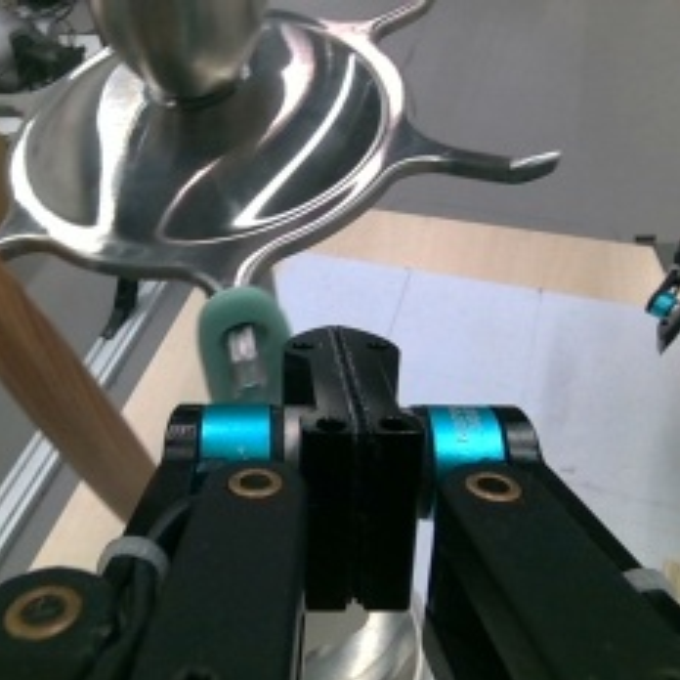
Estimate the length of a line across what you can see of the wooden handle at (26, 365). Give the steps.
Physical size: about 1.6 cm
Edges: (4, 383), (62, 338)
Apparent size = sqrt((62 - 4)^2 + (383 - 338)^2) = 73 px
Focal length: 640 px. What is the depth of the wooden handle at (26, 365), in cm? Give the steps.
Distance from the camera = focal length * physical size / apparent size = 640 * 1.6 / 73 = 14.0 cm
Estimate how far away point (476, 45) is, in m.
2.10
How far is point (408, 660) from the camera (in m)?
0.41
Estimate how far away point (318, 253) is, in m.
0.69
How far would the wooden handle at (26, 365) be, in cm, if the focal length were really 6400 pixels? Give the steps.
Distance from the camera = focal length * physical size / apparent size = 6400 * 1.6 / 73 = 140.3 cm
